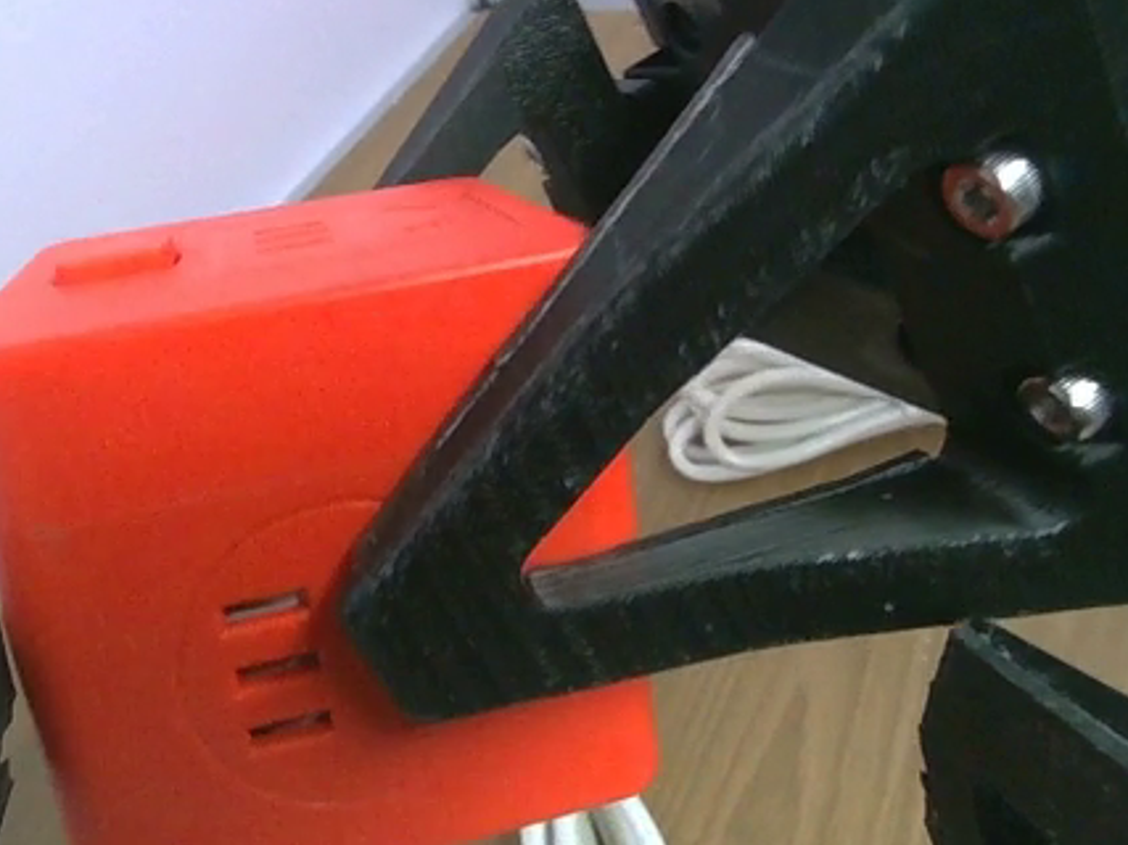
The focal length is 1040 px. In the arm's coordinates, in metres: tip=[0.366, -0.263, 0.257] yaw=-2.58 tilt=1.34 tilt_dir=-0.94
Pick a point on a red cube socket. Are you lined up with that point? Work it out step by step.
Red cube socket: at (188, 402)
Where the gripper would land, going straight down: (461, 694)
Error right in the picture ~ -0.014 m
Error up in the picture ~ 0.010 m
Picture right, in the arm's axes = (cos(yaw), sin(yaw)) = (cos(-2.58), sin(-2.58)) = (-0.846, -0.533)
Picture up, in the arm's axes = (-sin(yaw), cos(yaw)) = (0.533, -0.846)
Move = error right * picture right + error up * picture up = -0.014 * (-0.846, -0.533) + 0.010 * (0.533, -0.846) = (0.017, -0.001) m
New position = tip + move = (0.366, -0.263) + (0.017, -0.001) = (0.383, -0.264) m
Length of the move = sqrt(0.017**2 + (-0.001)**2) = 0.017 m
Lined up (within 0.02 m)? 0.017 < 0.02, so yes
